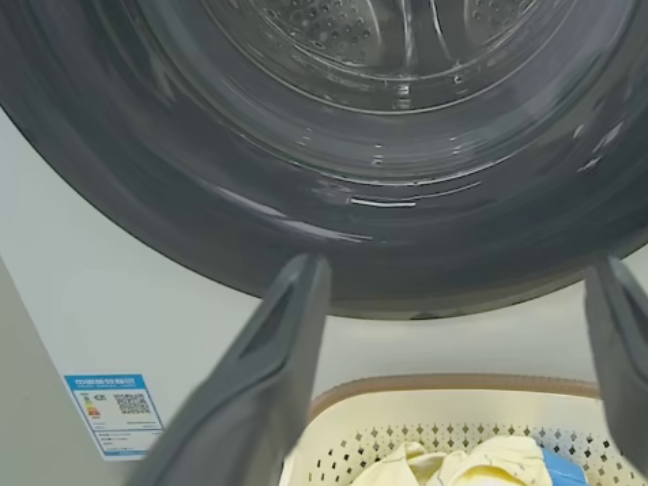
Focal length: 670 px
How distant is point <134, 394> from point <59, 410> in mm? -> 204
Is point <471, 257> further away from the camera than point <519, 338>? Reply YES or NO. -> NO.
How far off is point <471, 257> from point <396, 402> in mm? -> 162
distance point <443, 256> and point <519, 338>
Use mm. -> 130
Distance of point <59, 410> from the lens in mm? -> 763
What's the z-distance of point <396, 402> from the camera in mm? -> 535
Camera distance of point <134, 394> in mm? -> 600
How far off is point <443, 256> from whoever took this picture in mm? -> 428
